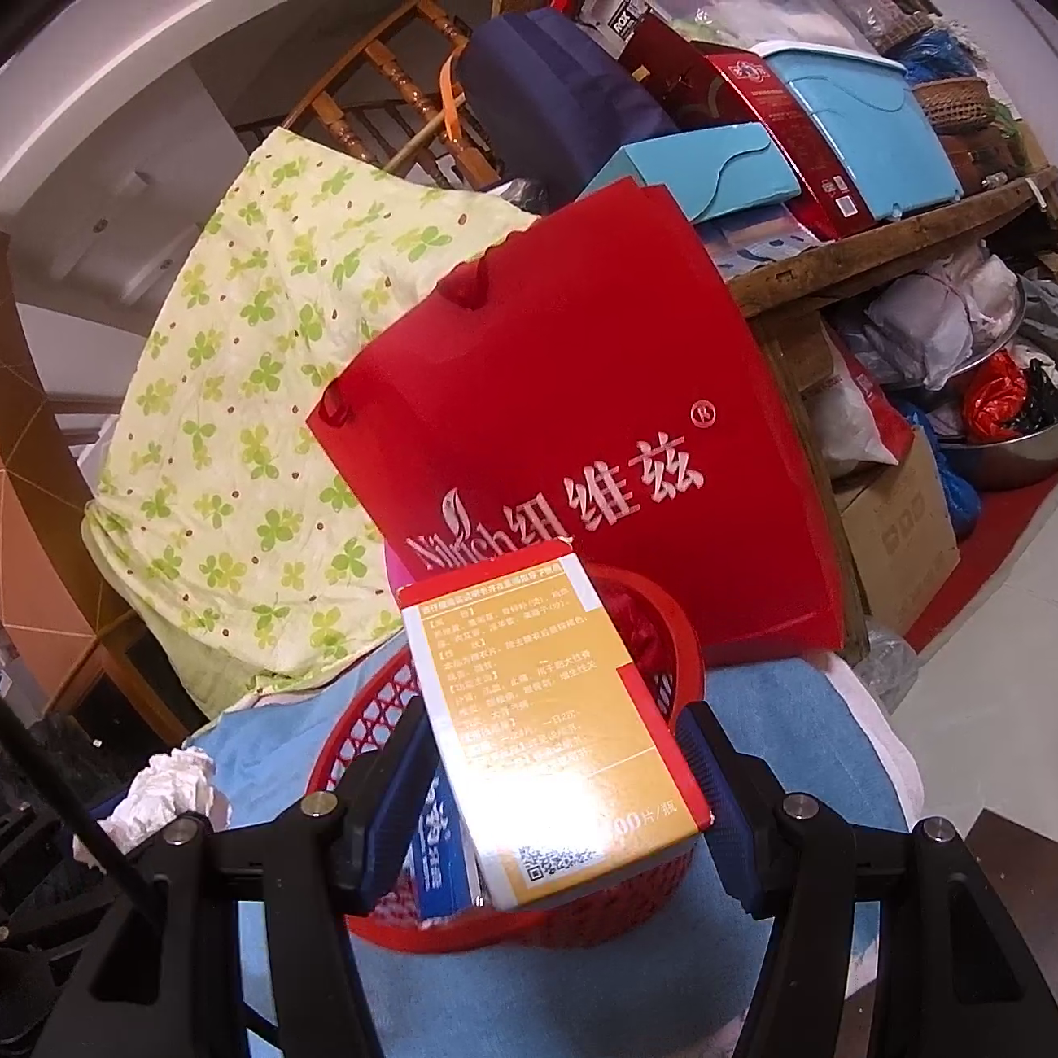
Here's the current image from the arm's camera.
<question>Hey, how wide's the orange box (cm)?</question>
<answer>4.6 cm.</answer>
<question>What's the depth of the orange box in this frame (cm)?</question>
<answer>9.9 cm.</answer>
